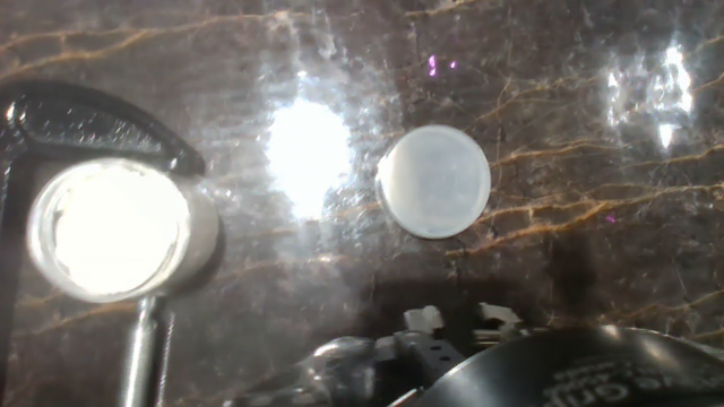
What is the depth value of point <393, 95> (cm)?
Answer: roughly 31.1 centimeters
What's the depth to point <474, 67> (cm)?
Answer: roughly 31.5 centimeters
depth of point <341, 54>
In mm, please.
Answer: roughly 310 millimeters
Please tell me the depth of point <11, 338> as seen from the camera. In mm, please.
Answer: roughly 293 millimeters
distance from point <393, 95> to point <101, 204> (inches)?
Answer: roughly 6.7 inches
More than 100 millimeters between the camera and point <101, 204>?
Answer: yes
